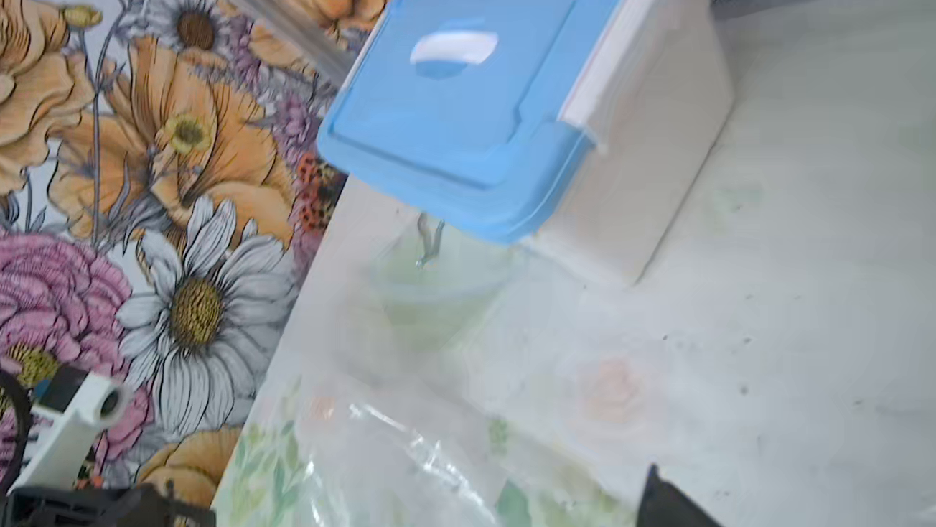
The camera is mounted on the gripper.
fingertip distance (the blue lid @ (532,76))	27.7 cm
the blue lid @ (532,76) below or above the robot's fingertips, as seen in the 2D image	above
